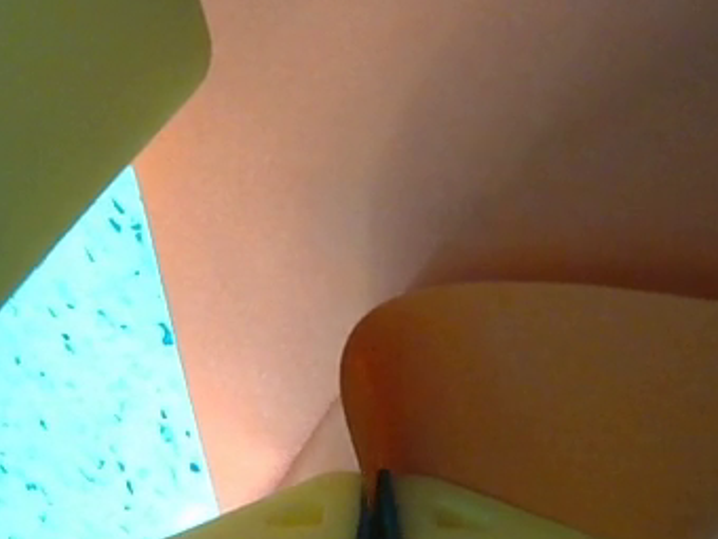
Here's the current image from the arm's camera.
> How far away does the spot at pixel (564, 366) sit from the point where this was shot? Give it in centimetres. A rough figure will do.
It's 8 centimetres away.
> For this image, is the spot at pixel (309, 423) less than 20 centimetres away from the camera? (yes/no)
yes
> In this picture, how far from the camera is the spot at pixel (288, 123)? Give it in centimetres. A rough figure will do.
It's roughly 8 centimetres from the lens.
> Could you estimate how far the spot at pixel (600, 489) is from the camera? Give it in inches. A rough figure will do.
Somewhere near 3 inches.
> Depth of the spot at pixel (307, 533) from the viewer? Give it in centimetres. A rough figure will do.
Maybe 8 centimetres.
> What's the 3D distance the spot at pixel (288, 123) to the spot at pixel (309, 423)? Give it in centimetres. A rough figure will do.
About 4 centimetres, straight-line.
